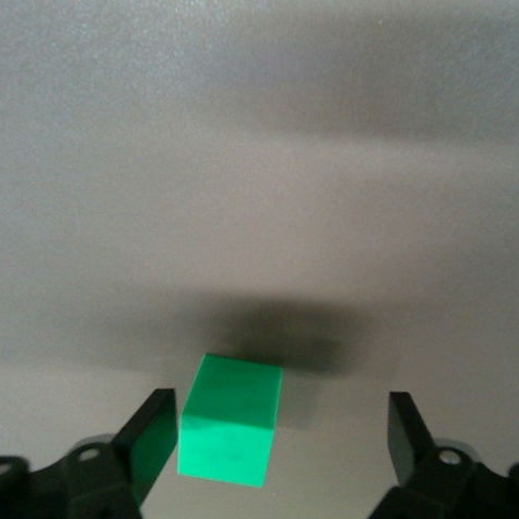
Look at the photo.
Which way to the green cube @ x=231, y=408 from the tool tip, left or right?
left
